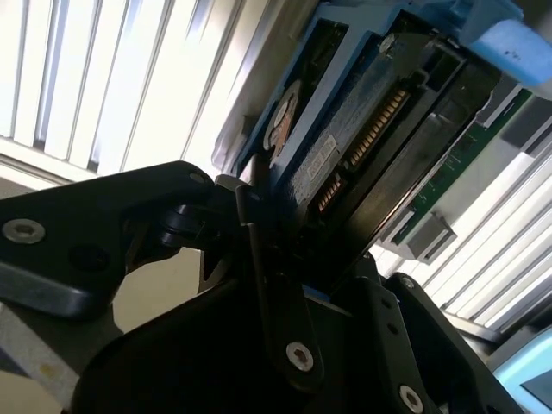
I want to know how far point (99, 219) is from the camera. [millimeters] It's 77 millimeters away.
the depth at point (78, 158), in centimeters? Roughly 26.5 centimeters from the viewpoint.
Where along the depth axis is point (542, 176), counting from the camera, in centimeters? I'd estimate 27.1 centimeters.
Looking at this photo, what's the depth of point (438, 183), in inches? Approximately 9.7 inches.
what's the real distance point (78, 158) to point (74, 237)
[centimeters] approx 22.9 centimeters
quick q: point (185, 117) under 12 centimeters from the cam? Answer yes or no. no
